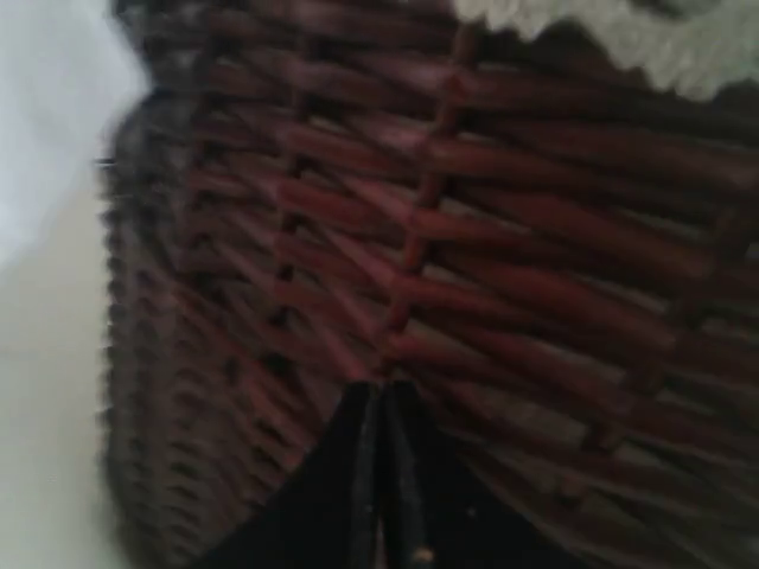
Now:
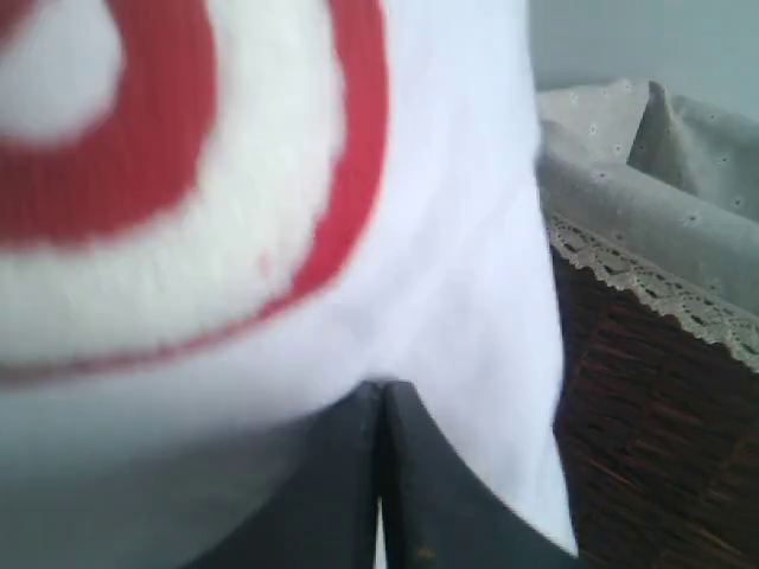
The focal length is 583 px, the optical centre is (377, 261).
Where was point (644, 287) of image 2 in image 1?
out of view
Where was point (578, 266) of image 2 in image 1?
out of view
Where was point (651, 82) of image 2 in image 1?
out of view
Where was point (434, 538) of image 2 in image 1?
on the gripper
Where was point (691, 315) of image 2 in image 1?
out of view
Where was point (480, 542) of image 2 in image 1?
on the gripper
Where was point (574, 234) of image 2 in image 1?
out of view
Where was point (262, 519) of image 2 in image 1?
on the gripper
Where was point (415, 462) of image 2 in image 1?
on the gripper
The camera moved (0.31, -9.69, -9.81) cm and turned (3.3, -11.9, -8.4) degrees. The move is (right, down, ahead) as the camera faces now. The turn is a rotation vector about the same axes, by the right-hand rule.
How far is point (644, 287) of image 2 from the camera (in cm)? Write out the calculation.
Same point in image 1: out of view, so can't triangulate
Estimated depth ≈ 29.7 cm
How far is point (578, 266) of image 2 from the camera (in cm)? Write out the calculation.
Same point in image 1: out of view, so can't triangulate
Estimated depth ≈ 32.1 cm
